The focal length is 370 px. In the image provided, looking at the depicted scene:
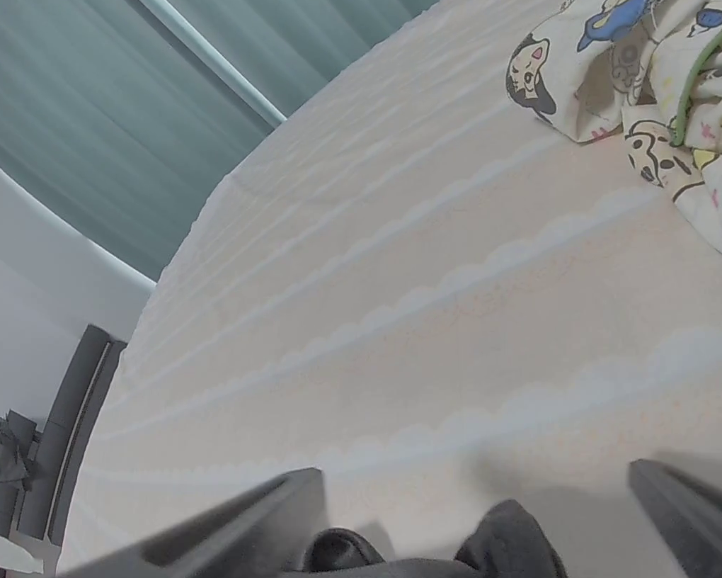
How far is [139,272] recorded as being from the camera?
241.6 cm

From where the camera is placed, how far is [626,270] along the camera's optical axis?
116 mm

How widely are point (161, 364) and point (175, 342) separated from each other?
5.1 centimetres

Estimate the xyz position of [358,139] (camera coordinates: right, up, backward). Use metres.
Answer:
(-0.009, 0.183, -0.444)

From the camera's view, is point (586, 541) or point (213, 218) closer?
point (586, 541)

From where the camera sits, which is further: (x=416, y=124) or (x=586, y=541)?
(x=416, y=124)

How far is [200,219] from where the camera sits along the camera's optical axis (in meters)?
1.203

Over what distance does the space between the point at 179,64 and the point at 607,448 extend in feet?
5.822

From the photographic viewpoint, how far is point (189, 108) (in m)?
1.491

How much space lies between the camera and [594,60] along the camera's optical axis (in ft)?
0.408

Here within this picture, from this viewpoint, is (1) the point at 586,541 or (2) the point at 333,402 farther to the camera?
(2) the point at 333,402

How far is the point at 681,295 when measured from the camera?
95mm

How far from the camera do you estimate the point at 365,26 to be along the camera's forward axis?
45.12 inches

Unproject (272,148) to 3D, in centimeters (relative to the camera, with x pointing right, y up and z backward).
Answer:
(-23.5, 35.1, -92.4)

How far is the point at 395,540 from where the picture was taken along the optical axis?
13.3cm

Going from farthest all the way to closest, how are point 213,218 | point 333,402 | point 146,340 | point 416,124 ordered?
point 213,218 → point 146,340 → point 416,124 → point 333,402

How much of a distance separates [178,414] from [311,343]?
0.800 ft

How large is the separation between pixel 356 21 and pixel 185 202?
1.281m

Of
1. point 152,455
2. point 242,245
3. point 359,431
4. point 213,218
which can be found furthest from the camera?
point 213,218

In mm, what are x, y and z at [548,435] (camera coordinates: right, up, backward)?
(62, -52, -110)

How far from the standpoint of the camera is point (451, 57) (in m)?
0.406

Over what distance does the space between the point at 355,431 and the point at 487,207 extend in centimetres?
14.1

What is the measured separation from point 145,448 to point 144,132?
166.4cm
